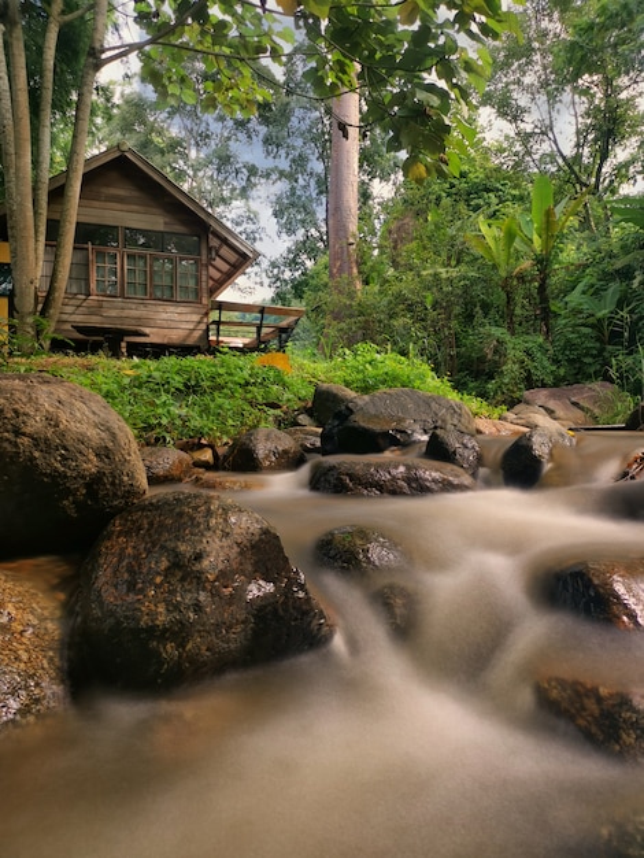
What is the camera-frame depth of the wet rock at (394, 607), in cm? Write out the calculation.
Edge pixels: (379, 586), (409, 636)
Real size parallel to the image plane ≈ 25.7 cm
Apparent size = √((409 - 379)² + (636 - 586)²) = 58 px
Focal length ≈ 560 px
Distance from the camera = focal length · real size / apparent size = 560 · 25.7 / 58 = 248.1 cm
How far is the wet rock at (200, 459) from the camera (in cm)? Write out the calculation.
Edge pixels: (190, 457), (214, 457)
Real size parallel to the image plane ≈ 23.8 cm
Apparent size = 214 - 190 = 24 px
Distance from the camera = focal length · real size / apparent size = 560 · 23.8 / 24 = 555.3 cm
